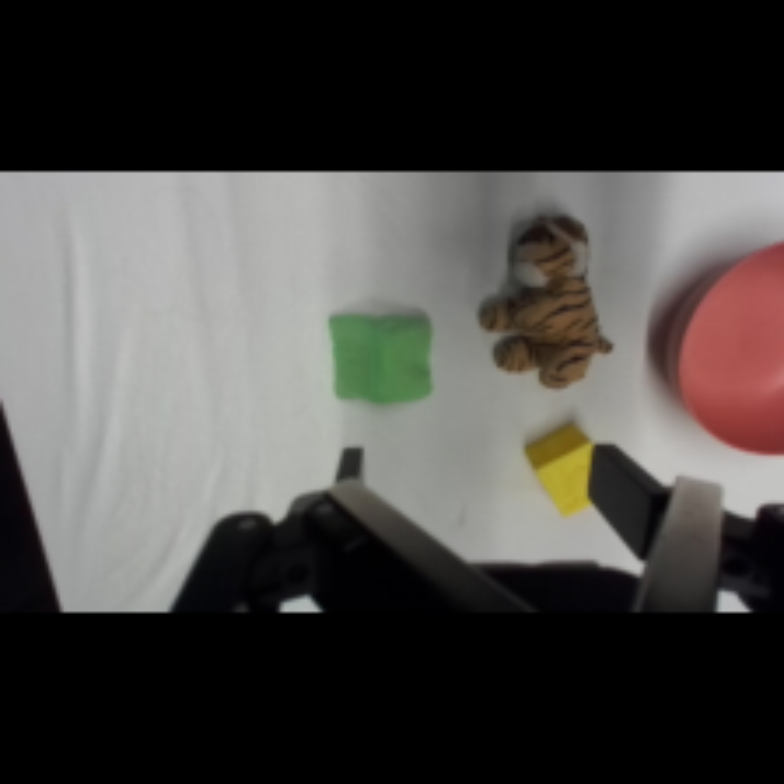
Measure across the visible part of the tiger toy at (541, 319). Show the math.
Physical size ~ 13.3 cm
Edge pixels: (521, 225), (556, 386)
Apparent size = sqrt((556 - 521)**2 + (386 - 225)**2) = 165 px
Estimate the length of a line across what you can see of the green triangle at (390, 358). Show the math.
Physical size ~ 9.0 cm
Edge pixels: (334, 358), (428, 358)
Apparent size = 428 - 334 = 94 px
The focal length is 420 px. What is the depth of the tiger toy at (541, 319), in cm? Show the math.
Depth = focal length * physical size / apparent size = 420 * 13.3 / 165 = 33.9 cm
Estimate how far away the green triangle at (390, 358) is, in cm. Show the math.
Depth = focal length * physical size / apparent size = 420 * 9.0 / 94 = 40.2 cm
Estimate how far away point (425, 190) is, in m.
0.374
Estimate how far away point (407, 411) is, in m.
0.427
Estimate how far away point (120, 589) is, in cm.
51.1
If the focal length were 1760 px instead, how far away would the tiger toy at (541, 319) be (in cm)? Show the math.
Depth = focal length * physical size / apparent size = 1760 * 13.3 / 165 = 141.9 cm
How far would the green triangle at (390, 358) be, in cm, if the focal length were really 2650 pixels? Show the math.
Depth = focal length * physical size / apparent size = 2650 * 9.0 / 94 = 253.7 cm
